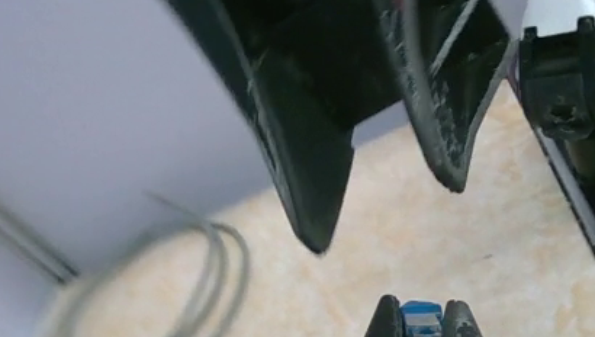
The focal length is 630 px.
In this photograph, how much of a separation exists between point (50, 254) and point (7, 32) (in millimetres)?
341

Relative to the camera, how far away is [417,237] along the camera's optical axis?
0.625m

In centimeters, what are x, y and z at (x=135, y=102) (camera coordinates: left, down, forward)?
(19.9, -8.1, 87.2)

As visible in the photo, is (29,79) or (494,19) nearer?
(494,19)

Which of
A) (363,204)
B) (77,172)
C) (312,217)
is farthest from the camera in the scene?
(77,172)

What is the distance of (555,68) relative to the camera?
449mm

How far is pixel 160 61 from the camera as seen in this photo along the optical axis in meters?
0.839

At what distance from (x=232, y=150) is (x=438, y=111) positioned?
28.87 inches

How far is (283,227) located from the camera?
0.778 m

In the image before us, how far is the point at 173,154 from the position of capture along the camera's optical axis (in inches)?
35.90

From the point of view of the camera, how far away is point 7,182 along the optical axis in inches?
37.57

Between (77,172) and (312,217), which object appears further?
(77,172)

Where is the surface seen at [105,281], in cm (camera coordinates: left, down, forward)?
(25.8, 15.8, 92.2)

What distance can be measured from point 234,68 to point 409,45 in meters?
0.066

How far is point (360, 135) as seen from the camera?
84.4cm

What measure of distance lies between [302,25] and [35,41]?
2.223ft

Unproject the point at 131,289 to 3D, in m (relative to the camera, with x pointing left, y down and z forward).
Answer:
(0.212, 0.161, 0.866)

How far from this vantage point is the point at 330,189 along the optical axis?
222mm

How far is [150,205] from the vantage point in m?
0.961

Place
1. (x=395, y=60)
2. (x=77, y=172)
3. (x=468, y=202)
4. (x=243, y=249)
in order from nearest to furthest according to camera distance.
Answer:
(x=395, y=60)
(x=468, y=202)
(x=243, y=249)
(x=77, y=172)

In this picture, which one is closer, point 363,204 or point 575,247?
point 575,247

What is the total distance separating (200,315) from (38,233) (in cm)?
38.6

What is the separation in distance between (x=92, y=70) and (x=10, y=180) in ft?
0.717
